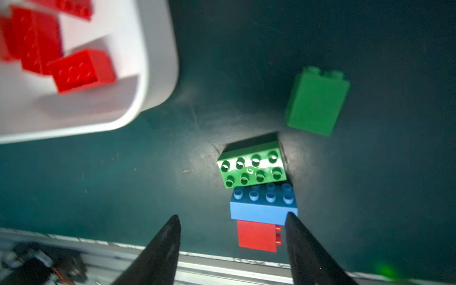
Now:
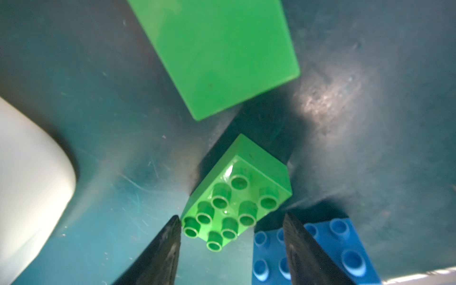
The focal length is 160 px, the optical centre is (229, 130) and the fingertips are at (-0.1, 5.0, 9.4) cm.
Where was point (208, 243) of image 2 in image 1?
[226, 180]
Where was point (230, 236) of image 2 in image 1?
[243, 183]
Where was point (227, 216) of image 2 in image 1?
[249, 174]
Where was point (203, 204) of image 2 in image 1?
[241, 158]
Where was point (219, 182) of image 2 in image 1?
[258, 154]
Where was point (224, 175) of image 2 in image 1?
[265, 153]
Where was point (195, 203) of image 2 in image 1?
[238, 158]
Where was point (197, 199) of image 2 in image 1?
[241, 156]
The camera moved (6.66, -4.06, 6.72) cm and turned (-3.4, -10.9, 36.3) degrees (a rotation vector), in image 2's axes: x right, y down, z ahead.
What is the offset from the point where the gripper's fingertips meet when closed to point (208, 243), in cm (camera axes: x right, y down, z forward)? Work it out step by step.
Same point in image 1: (226, 180)
Lens distortion: small
Without the rotation = (226, 180) rotated by (3.4, 10.9, -36.3) degrees = (283, 154)
Disparity in y = 154 - 243 = -89 px
Pixels from centre = 154 - 130 = 24 px
Depth = (focal length · move down - pixels from centre · move ahead) / disparity = (160 · (-4.06) - 24 · 6.72) / (-89) = (-649.6 - 161.28) / (-89) = -810.88 / (-89) = 9.1 cm
Right of the camera ≈ -1.2 cm
Down from the camera ≈ 6.0 cm
From the fingertips = (right, down, depth) - fingertips = (-1.2, 6.0, 9.1) - (-0.1, 5.0, 9.4) = (-1.1, 1.0, -0.3) cm
Between the fingers? yes
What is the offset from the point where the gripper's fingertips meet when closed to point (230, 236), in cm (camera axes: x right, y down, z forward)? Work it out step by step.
Same point in image 1: (243, 183)
Lens distortion: small
Without the rotation = (243, 183) rotated by (3.4, 10.9, -36.3) degrees = (299, 147)
Disparity in y = 147 - 236 = -89 px
Pixels from centre = 147 - 130 = 17 px
Depth = (focal length · move down - pixels from centre · move ahead) / disparity = (160 · (-4.06) - 17 · 6.72) / (-89) = (-649.6 - 114.24) / (-89) = -763.84 / (-89) = 8.6 cm
Right of the camera ≈ 0.0 cm
Down from the camera ≈ 5.3 cm
From the fingertips = (right, down, depth) - fingertips = (0.0, 5.3, 8.6) - (-0.1, 5.0, 9.4) = (0.1, 0.3, -0.8) cm
Between the fingers? yes
